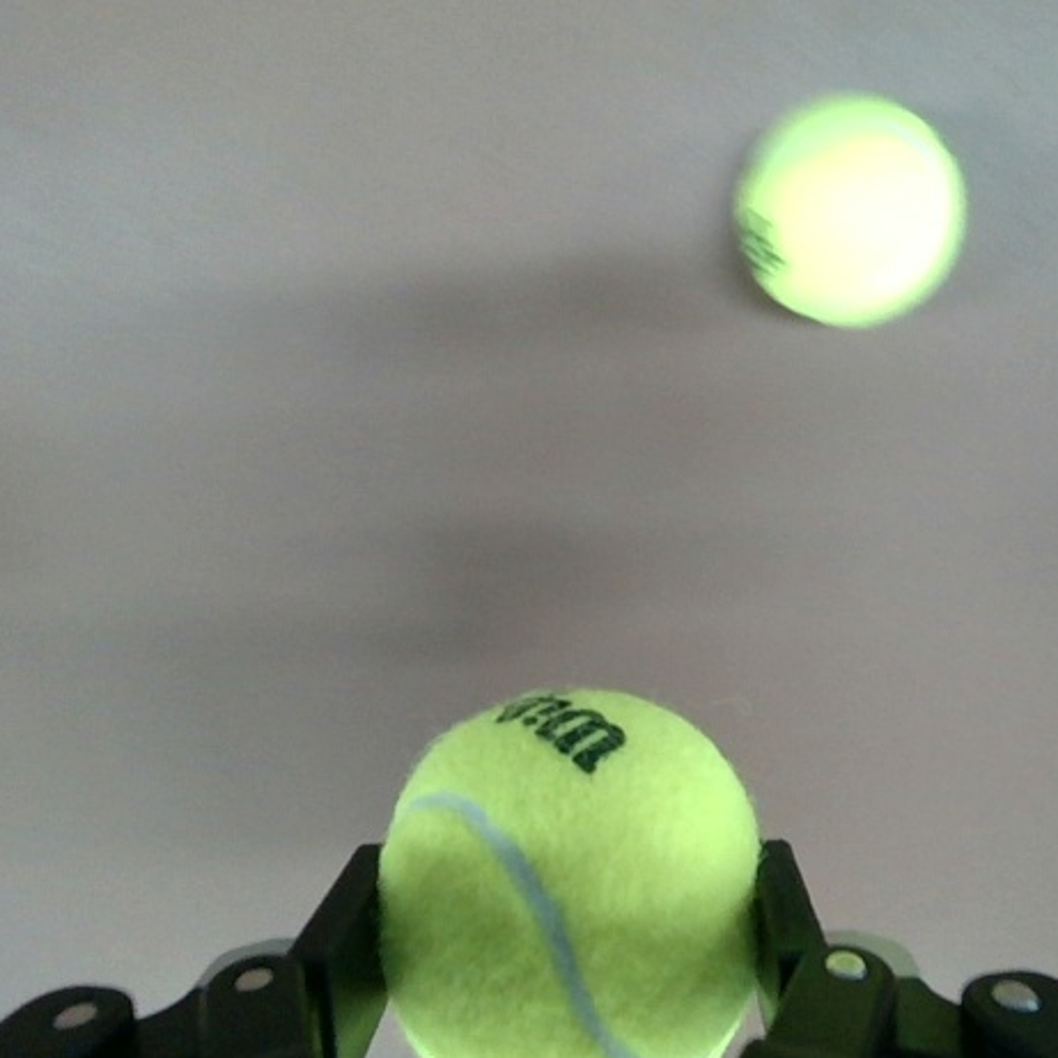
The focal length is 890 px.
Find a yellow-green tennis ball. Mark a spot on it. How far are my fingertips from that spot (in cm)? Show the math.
Where the fingertips would meet: at (573, 877), depth ≈ 16.4 cm
Yellow-green tennis ball: at (848, 207), depth ≈ 25.6 cm
Ahead = object depth − fingertip depth = 25.6 − 16.4 = 9.2 cm
Right of the fingertips ≈ 7.3 cm
Down from the fingertips ≈ -16.0 cm
Distance = √(ahead² + right² + down²) = √(9.2² + 7.3² + (-16.0)²) = 19.8 cm
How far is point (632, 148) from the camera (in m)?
0.31
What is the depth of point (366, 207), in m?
0.33
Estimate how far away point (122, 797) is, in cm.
44.4
